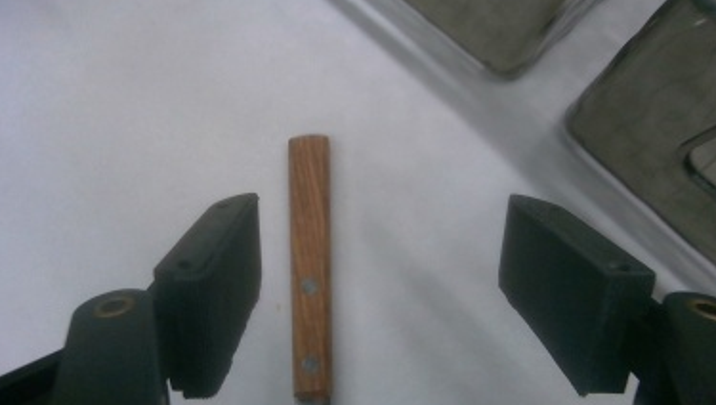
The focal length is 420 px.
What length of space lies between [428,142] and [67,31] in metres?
0.189

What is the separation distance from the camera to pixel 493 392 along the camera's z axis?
0.499 feet

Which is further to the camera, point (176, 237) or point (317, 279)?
point (176, 237)

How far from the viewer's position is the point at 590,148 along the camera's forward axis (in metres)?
0.165

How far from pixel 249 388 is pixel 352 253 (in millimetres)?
65

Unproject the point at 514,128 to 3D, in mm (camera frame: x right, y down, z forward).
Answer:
(65, -31, 174)

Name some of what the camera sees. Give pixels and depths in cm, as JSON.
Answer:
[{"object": "fork", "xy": [310, 272], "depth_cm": 15.4}, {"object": "white table", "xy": [83, 79], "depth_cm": 19.5}]

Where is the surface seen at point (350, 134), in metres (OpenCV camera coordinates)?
(-0.003, -0.029, 0.179)

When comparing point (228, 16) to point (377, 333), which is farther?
point (228, 16)

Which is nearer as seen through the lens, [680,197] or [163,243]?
[680,197]

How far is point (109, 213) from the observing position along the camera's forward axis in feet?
0.584

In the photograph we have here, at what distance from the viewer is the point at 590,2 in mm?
165

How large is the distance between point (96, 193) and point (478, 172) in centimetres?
16.7

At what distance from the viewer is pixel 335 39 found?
0.625ft

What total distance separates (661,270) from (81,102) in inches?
10.17

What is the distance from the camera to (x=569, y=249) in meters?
0.077

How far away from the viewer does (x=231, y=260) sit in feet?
0.261

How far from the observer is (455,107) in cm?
17.8
